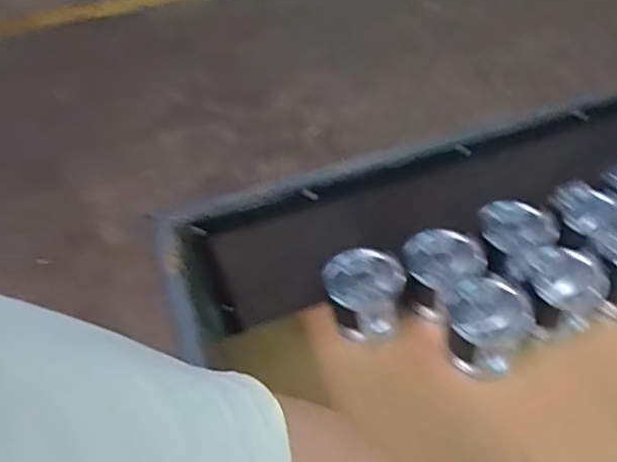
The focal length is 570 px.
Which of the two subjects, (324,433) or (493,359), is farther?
(493,359)

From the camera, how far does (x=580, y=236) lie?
754 millimetres

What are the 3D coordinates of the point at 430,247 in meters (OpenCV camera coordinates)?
(0.167, 0.023, 0.764)

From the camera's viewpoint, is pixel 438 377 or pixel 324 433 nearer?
pixel 324 433

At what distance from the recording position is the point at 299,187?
27.16 inches

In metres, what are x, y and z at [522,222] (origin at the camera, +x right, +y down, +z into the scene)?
(0.304, -0.012, 0.790)

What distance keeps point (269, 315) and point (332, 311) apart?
8.9 cm

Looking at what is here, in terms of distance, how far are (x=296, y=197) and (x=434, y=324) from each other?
256mm

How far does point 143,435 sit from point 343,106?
190.6 centimetres

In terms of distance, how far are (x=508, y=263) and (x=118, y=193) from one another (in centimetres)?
143.6

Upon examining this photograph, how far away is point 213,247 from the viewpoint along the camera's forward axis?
2.303 feet

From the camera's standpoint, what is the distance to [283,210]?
700 millimetres

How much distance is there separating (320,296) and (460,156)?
0.275m

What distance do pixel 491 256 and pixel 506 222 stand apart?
78 mm

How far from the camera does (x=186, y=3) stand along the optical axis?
2.593 metres

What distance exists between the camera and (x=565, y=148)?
2.691 feet

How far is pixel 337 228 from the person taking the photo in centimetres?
74.7

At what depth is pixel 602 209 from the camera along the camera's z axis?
0.795 metres

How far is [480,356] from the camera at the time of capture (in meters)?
0.655

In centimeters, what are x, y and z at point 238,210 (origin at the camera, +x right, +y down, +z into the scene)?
(-7.8, -2.2, 68.0)
